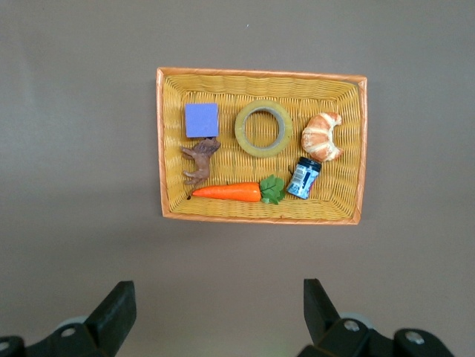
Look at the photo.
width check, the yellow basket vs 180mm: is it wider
Yes.
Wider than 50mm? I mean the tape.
Yes.
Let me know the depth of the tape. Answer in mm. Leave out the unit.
564
